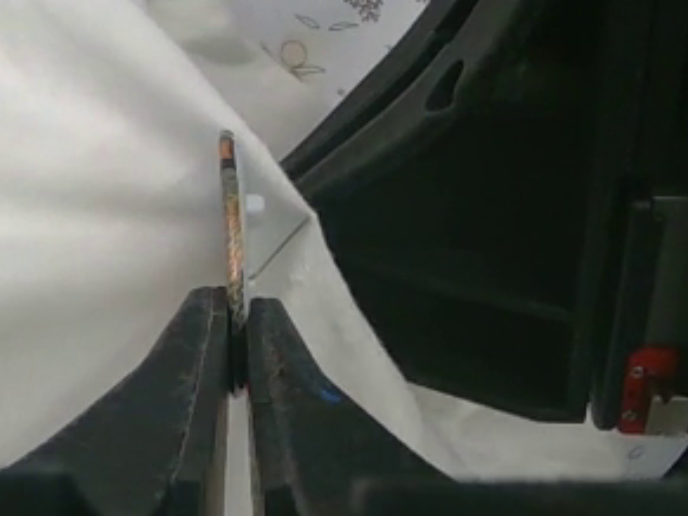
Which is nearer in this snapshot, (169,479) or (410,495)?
(410,495)

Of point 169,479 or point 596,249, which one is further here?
point 596,249

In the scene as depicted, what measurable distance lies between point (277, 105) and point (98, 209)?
6.1 cm

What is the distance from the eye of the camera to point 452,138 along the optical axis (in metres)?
0.151

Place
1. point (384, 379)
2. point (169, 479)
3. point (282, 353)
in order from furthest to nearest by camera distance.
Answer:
1. point (384, 379)
2. point (282, 353)
3. point (169, 479)

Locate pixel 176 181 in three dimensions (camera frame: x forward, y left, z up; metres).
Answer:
(0.202, 0.037, 0.017)

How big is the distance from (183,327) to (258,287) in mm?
37

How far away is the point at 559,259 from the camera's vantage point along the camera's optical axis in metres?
0.159

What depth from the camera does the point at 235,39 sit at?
0.230 meters

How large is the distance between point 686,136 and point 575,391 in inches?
2.09

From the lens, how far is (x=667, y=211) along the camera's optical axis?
138 millimetres

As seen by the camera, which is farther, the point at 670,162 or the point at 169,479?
the point at 670,162

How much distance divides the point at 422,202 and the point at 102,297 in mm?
83

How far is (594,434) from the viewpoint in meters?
0.305

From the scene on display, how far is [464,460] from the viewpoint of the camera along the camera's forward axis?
0.278 m

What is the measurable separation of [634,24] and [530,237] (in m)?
0.045

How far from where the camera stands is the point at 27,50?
20.0cm

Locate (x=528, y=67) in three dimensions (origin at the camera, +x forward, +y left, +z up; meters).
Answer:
(0.138, -0.027, 0.028)

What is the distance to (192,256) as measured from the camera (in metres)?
0.207

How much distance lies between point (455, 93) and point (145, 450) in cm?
8.3

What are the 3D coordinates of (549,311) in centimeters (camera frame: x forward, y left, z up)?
(16.5, -3.5, -0.9)

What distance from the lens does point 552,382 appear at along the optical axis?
17.1 centimetres

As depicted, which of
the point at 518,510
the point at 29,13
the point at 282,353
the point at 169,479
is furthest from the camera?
the point at 29,13
